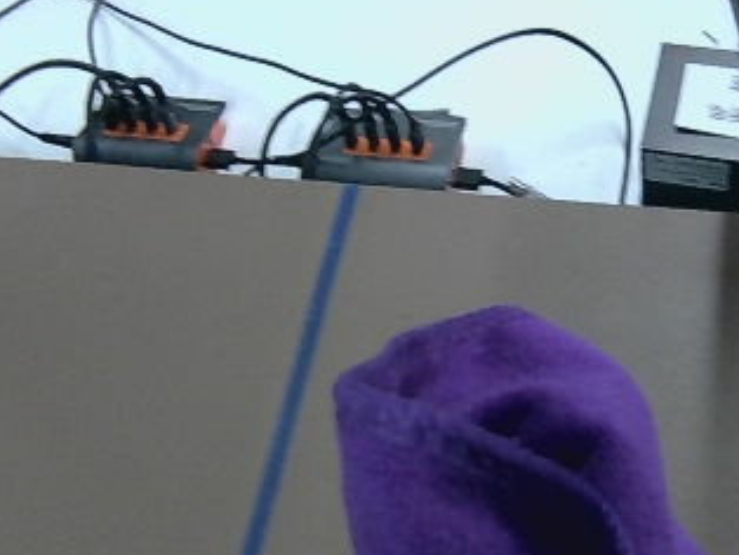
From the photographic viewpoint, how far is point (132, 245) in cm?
63.7

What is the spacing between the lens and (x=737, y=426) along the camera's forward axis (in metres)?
0.51

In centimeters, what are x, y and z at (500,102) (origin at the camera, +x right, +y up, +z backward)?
(9.0, 12.2, -75.0)

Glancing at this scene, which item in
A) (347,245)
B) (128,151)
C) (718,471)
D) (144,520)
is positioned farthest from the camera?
(128,151)

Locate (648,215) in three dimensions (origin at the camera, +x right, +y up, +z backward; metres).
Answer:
(0.148, 0.033, -0.568)

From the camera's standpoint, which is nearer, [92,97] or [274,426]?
[274,426]

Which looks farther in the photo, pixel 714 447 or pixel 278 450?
pixel 278 450

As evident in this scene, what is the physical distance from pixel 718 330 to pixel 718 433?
0.179ft

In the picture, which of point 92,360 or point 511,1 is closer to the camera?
point 92,360

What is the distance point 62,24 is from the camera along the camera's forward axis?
2.902 ft

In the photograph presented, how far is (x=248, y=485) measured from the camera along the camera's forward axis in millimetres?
552

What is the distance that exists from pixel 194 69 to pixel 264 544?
1.374 feet

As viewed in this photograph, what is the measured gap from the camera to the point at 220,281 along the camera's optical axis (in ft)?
2.01

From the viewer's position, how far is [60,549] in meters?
0.56

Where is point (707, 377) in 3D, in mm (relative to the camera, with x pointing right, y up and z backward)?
(166, -49, -520)

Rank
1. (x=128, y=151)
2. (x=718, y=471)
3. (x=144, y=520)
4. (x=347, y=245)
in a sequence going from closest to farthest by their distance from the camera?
(x=718, y=471)
(x=144, y=520)
(x=347, y=245)
(x=128, y=151)

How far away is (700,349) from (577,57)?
0.30 metres

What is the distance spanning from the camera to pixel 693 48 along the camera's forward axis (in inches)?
25.71

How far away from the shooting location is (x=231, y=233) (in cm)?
62.6

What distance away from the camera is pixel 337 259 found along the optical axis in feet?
1.97

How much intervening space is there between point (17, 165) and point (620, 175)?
0.37 m

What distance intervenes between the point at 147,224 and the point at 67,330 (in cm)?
7.3

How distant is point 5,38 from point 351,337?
0.47 metres
